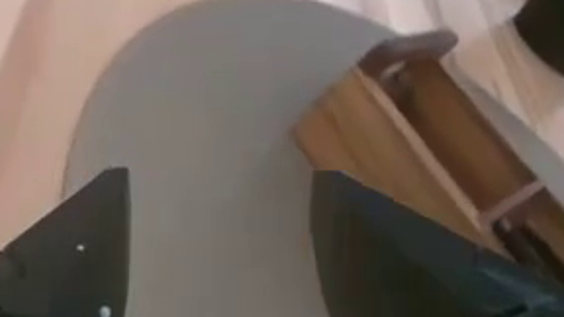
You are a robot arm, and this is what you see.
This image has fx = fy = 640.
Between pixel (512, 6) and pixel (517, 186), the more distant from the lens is pixel (512, 6).
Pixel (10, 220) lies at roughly 0.206 metres from the camera.
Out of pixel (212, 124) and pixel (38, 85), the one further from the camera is pixel (212, 124).
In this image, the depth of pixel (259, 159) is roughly 0.293 metres.
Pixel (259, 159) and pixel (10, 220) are 0.120 metres apart.
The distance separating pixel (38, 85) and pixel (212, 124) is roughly 0.081 metres.
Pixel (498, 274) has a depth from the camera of 0.076 metres.
